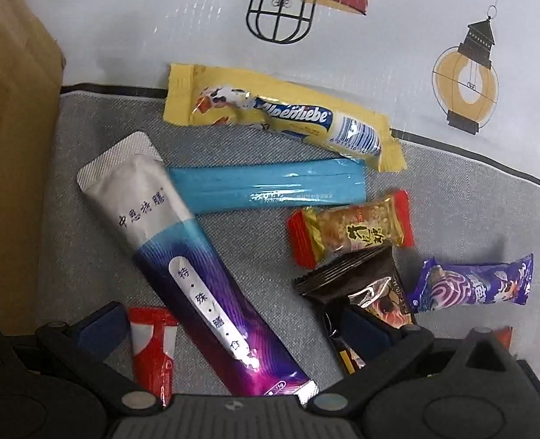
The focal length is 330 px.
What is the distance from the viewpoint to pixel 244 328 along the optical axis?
0.137m

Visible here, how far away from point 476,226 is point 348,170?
0.106 m

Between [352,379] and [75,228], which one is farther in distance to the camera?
[75,228]

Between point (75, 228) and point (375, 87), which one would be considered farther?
point (375, 87)

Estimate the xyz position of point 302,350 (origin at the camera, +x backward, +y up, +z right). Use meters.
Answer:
(-0.154, -0.065, 0.017)

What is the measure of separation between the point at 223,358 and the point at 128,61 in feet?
0.482

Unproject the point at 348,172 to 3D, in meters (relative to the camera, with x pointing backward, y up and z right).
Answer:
(-0.161, 0.023, 0.040)

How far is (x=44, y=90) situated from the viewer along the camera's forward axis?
116mm

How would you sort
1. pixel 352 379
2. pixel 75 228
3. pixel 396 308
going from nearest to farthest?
pixel 352 379, pixel 75 228, pixel 396 308

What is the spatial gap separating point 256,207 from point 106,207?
2.74 inches

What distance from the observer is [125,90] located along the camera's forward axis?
5.49 inches

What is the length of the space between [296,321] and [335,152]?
0.086 metres

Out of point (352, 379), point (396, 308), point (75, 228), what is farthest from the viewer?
point (396, 308)

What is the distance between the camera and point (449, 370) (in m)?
0.066

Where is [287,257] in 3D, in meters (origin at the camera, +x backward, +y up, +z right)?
(-0.155, -0.018, 0.008)

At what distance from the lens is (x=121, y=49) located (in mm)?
132

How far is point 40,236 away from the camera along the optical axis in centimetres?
12.8

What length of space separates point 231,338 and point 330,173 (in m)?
0.090

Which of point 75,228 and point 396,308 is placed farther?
point 396,308

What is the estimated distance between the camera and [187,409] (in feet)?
0.179

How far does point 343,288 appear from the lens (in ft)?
0.500

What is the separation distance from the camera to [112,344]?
4.42 inches

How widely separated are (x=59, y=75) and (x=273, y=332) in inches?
6.57
